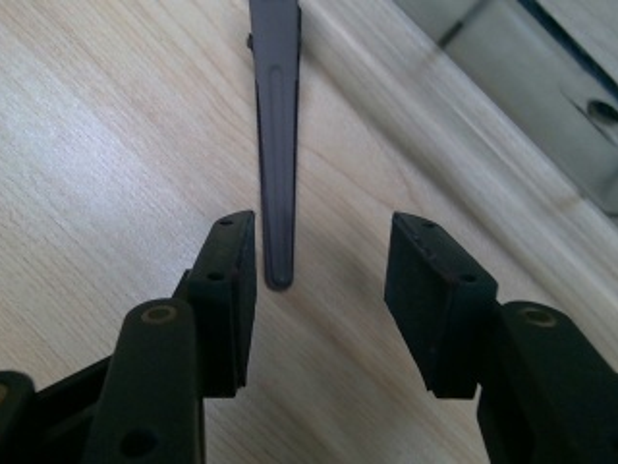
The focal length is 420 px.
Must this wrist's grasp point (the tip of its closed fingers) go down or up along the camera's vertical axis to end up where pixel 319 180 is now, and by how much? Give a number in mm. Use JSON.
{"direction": "up", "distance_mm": 21}

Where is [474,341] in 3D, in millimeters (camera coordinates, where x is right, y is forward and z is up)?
(28, 73, -19)

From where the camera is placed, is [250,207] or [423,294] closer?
[423,294]

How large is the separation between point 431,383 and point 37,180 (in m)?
0.116

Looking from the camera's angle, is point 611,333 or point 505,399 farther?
point 611,333

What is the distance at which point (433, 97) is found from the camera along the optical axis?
11.6 centimetres

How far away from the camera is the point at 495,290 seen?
7.1 cm

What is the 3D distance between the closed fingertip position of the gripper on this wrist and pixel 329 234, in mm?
9

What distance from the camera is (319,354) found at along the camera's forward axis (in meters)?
0.122

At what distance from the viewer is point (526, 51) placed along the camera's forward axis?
0.267 ft

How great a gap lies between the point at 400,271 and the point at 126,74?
0.091m

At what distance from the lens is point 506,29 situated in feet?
0.263

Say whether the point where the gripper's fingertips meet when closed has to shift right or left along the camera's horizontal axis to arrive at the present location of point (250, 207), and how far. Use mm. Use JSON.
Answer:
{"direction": "left", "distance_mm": 20}

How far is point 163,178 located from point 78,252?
0.033 m

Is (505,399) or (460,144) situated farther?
(460,144)

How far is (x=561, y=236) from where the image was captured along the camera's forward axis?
12.0 centimetres

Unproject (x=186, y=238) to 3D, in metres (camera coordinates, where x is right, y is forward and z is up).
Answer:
(-0.035, 0.118, -0.002)

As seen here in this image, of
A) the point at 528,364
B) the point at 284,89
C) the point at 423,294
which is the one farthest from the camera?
the point at 284,89

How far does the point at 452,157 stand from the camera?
118mm

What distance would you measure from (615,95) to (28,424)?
0.332 ft

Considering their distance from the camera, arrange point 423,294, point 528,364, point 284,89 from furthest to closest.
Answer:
1. point 284,89
2. point 423,294
3. point 528,364

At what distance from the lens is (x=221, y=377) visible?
0.073 meters

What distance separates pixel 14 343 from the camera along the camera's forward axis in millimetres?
120

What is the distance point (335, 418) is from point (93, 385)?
0.261 feet

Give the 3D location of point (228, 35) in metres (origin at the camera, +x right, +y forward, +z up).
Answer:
(-0.022, 0.114, 0.054)

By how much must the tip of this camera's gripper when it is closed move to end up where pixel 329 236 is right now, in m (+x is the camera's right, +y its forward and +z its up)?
(0.002, 0.006, 0.005)
